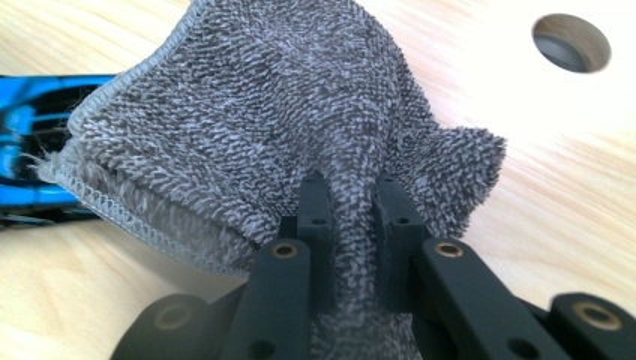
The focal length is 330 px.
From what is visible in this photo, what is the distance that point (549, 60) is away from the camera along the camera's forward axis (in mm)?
204

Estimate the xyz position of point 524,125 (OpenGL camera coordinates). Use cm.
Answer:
(11.3, 3.0, -17.7)

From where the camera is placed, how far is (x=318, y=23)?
120 mm

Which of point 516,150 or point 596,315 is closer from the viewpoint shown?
point 596,315

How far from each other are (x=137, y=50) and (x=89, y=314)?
0.14m

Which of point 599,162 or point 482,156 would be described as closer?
point 482,156

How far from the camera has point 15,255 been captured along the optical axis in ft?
0.45

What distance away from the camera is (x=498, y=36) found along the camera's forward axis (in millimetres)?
201

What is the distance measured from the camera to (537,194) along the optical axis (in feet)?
0.53

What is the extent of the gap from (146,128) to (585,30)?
0.877 feet

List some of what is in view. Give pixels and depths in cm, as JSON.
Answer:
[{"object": "grey terry cloth", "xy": [285, 113], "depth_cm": 10.1}]

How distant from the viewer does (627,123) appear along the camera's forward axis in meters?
0.18

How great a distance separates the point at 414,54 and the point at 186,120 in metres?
0.14

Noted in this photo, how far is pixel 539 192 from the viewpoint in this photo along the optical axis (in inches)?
6.38

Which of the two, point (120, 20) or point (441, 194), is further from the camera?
point (120, 20)

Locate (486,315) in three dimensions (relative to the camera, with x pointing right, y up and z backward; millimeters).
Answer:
(26, -21, -50)

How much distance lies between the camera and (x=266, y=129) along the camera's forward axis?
0.332ft

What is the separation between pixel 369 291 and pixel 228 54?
0.278ft
